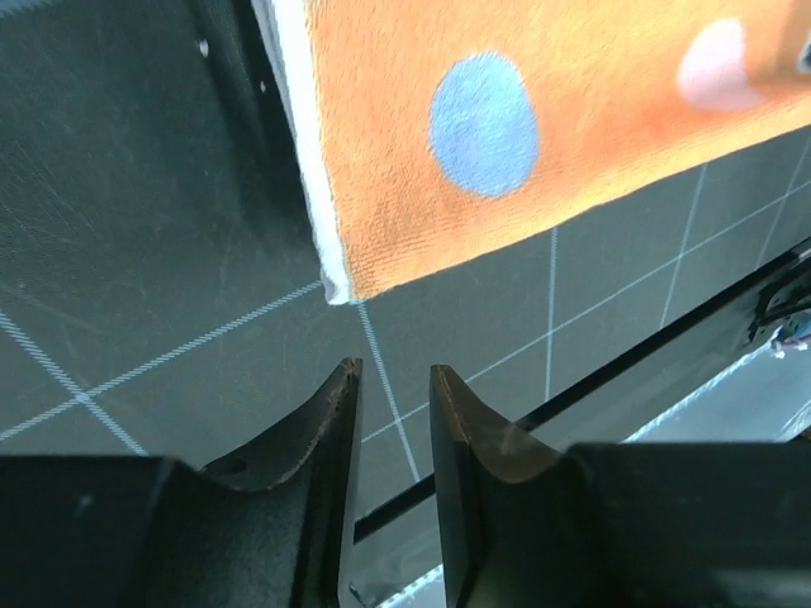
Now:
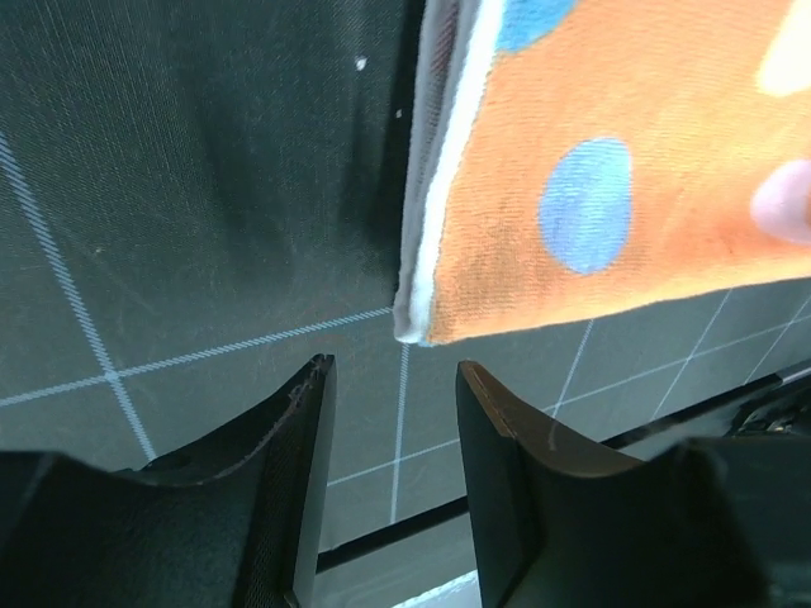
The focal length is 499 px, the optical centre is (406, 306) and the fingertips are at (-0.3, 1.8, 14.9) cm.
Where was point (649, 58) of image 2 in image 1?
out of view
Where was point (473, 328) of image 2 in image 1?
[395, 275]
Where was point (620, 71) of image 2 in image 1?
out of view
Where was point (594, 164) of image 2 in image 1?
[477, 82]
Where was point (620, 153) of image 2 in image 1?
[502, 65]
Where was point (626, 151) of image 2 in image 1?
[509, 61]
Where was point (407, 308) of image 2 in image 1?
[323, 271]
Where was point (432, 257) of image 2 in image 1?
[329, 217]
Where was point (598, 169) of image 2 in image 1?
[484, 86]
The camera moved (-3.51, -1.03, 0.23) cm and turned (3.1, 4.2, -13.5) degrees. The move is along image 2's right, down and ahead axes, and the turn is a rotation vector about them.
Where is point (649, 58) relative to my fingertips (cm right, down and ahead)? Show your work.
Same point in image 1: out of view, so can't triangulate
Estimated depth ≈ 13.7 cm
Right of the camera ≈ 6.8 cm
Down from the camera ≈ -6.9 cm
From the fingertips = (right, down, depth) - fingertips = (6.8, -6.9, 13.7) - (-0.3, 1.8, 14.9) = (7.1, -8.7, -1.2) cm
Would the fingertips close on that exact spot? no
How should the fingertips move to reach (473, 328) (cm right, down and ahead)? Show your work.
Same point in image 1: (395, 275)
Lens distortion: small
Corrected for the turn = (395, 275) rotated by (-3.1, -4.2, 13.5) degrees = (363, 296)
Parallax in x = 363 - 473 = -110 px
Pixels from centre = 363 - 406 = -43 px
Depth = (focal length × move right - pixels from centre × move ahead) / parallax = (499 × (-3.51) - (-43) × 0.23) / (-110) = (-1751.49 - (-9.89)) / (-110) = -1741.6 / (-110) = 15.8 cm
Right of the camera = (x - centre x) × depth / focal length = (473 - 406) × 15.8 / 499 = 2.1 cm
Down from the camera = (y - centre y) × depth / focal length = (328 - 306) × 15.8 / 499 = 0.7 cm
From the fingertips = (right, down, depth) - fingertips = (2.1, 0.7, 15.8) - (-0.3, 1.8, 14.9) = (2.4, -1.1, 0.9) cm
Would the fingertips close on that exact spot? maybe
